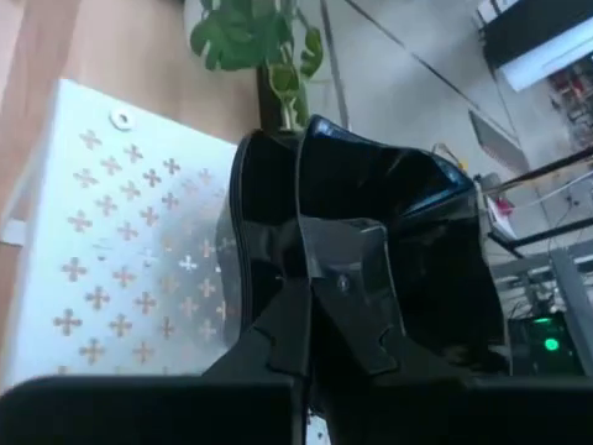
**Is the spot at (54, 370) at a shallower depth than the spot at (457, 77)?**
Yes.

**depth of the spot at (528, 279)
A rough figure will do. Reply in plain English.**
2.7 metres.

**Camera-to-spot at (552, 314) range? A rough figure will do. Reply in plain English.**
Approximately 2.3 metres.

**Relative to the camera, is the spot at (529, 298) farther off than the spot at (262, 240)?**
Yes.

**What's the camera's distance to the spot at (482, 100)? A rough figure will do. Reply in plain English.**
It's 4.3 metres away.

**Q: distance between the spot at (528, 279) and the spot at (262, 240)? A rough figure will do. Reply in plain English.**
I'd say 3.1 metres.

